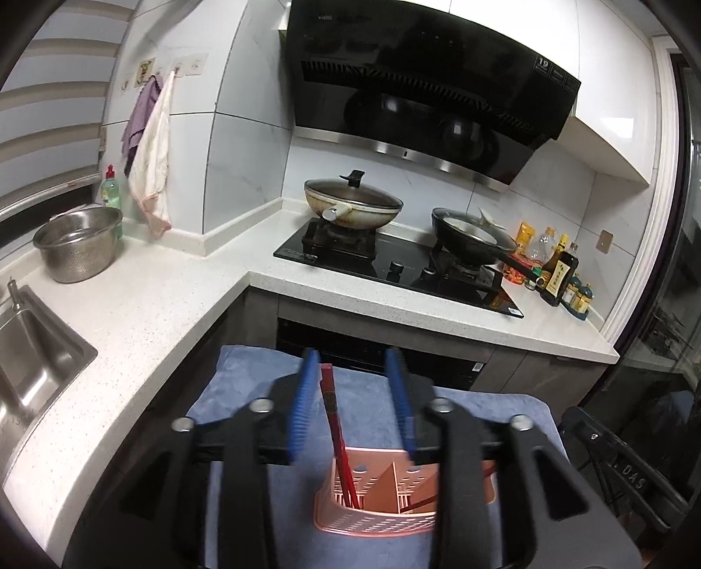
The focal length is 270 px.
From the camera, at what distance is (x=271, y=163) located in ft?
2.90

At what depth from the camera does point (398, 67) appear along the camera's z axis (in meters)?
0.57

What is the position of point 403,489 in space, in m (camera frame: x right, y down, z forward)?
(0.065, 0.256, 0.260)

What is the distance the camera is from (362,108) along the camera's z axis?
2.628 feet

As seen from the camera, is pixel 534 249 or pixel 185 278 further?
pixel 534 249

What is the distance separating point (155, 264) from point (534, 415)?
92.8 centimetres

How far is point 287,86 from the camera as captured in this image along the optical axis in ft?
2.45

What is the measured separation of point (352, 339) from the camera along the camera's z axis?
2.238 ft

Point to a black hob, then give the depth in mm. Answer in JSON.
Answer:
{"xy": [394, 272], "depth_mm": 737}

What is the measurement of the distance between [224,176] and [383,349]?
2.020ft

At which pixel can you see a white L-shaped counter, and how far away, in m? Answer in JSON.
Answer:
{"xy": [145, 302], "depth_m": 0.404}

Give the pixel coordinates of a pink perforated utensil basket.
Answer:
(377, 512)

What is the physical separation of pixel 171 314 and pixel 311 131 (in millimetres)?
846

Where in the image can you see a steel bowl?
(79,243)

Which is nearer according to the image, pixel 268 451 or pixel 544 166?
pixel 268 451

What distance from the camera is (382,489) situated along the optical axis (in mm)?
220

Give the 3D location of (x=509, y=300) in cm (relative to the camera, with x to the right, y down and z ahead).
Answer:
(51.8, 5.3, 77.6)

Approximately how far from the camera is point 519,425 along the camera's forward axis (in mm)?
61

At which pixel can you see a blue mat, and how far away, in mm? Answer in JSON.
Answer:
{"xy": [254, 377], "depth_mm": 411}

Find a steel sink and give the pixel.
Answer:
(31, 350)

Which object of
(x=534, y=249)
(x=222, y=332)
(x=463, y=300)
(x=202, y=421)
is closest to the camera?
(x=202, y=421)

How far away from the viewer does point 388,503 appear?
0.645 feet

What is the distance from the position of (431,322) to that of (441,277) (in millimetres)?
245
